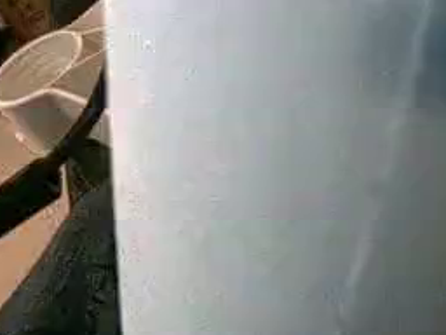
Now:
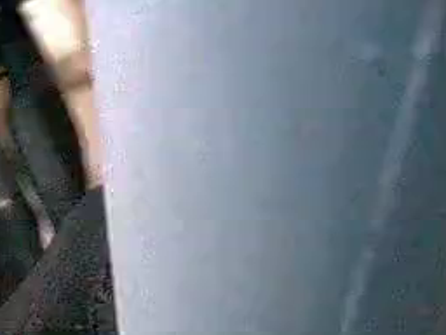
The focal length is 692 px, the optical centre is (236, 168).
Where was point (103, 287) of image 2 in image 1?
on the gripper
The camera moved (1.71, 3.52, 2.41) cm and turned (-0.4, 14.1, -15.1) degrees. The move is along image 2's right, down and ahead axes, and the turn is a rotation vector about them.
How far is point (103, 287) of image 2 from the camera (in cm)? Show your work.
In image 1: it moves with the camera, so can't triangulate
Depth ~ 8.3 cm
